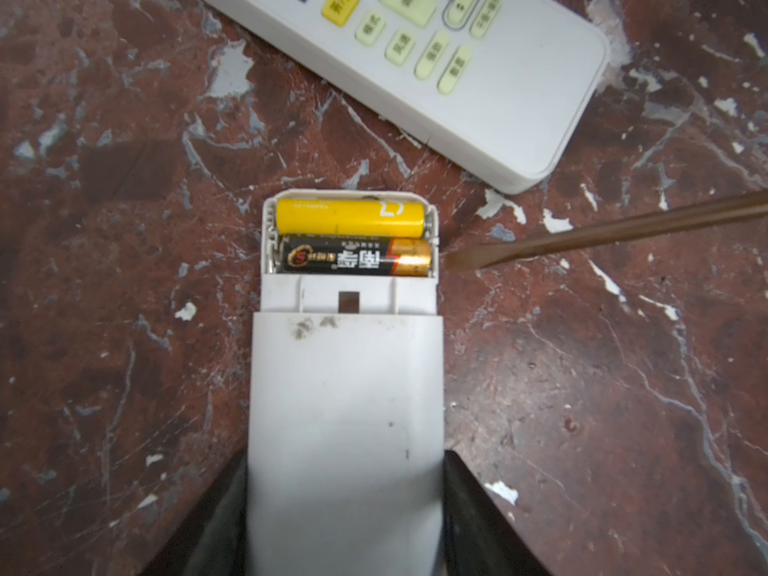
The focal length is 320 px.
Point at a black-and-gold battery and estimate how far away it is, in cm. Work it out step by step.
Position in the image: (309, 255)
Edges: (280, 253), (431, 257)
Span in the image = √((431 − 280)² + (257 − 253)²) = 151 px
True span ≈ 4.2 cm
Depth = focal length × true span ÷ span in the image = 320 × 4.2 ÷ 151 = 8.9 cm
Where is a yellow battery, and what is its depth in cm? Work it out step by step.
Position in the image: (303, 217)
Edges: (276, 215), (424, 219)
Span in the image = √((424 − 276)² + (219 − 215)²) = 148 px
True span ≈ 4.3 cm
Depth = focal length × true span ÷ span in the image = 320 × 4.3 ÷ 148 = 9.3 cm
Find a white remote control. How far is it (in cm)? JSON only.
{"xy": [482, 75], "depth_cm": 9.8}
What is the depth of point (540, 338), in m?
0.11
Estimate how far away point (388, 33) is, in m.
0.10
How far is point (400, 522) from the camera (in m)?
0.08
